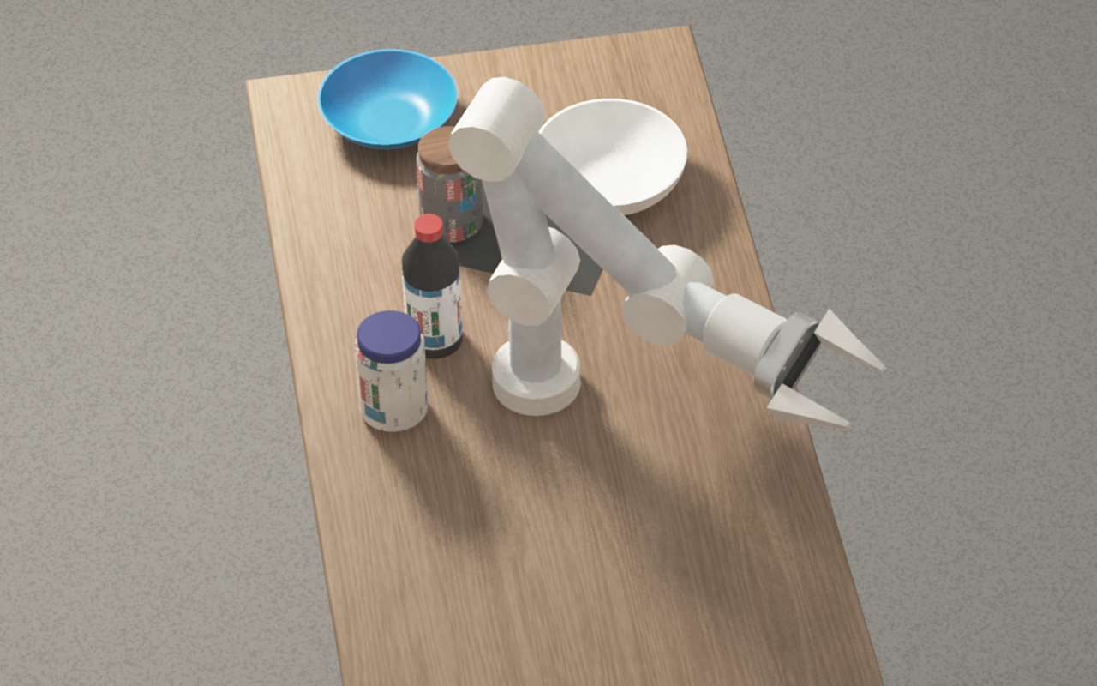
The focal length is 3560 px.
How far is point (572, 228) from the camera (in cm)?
369.8
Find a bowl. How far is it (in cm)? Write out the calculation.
Pixel: (386, 98)
Endpoints: (318, 99), (456, 99)
Apparent size = 456 - 318 = 138 px
True size: about 16.2 cm
Distance = focal length * true size / apparent size = 3560 * 16.2 / 138 = 417.9 cm
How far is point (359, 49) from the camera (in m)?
5.589
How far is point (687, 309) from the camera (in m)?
3.762
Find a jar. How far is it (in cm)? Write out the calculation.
Pixel: (391, 370)
Endpoints: (387, 310), (394, 431)
Apparent size = sqrt((394 - 387)^2 + (431 - 310)^2) = 121 px
True size: about 13.5 cm
Distance = focal length * true size / apparent size = 3560 * 13.5 / 121 = 397.2 cm
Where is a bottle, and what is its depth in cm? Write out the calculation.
Pixel: (433, 287)
Endpoints: (403, 288), (459, 285)
Apparent size = sqrt((459 - 403)^2 + (288 - 285)^2) = 56 px
True size: about 6.1 cm
Distance = focal length * true size / apparent size = 3560 * 6.1 / 56 = 387.8 cm
